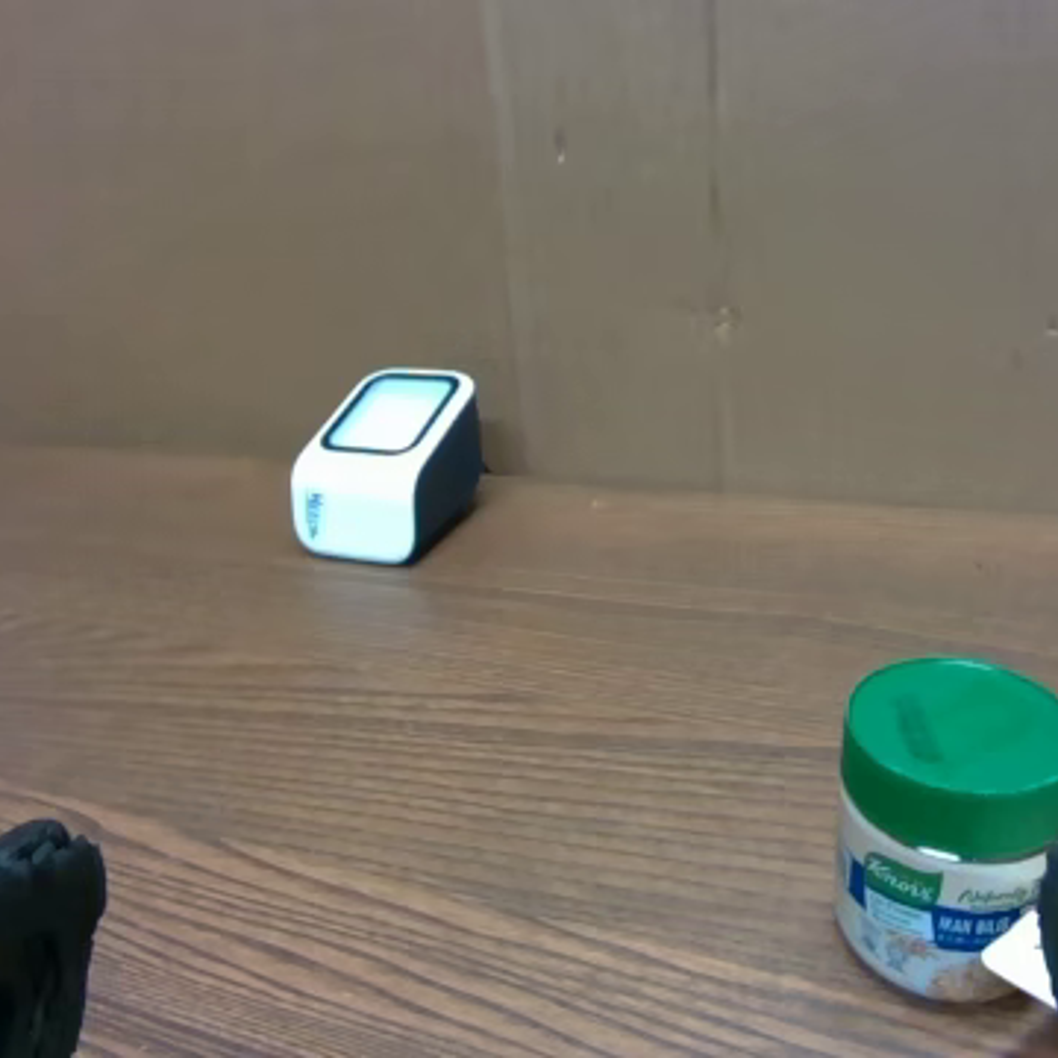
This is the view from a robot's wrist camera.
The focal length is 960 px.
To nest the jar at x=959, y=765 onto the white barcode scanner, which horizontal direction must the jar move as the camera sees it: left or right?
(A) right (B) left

B

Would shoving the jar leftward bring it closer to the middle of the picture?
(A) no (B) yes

B

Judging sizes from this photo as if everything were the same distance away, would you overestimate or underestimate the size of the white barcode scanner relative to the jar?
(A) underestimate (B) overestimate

A

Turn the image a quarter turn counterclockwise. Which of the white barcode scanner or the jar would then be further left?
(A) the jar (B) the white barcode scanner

B

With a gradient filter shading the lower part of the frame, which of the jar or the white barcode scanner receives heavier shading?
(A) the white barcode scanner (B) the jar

B

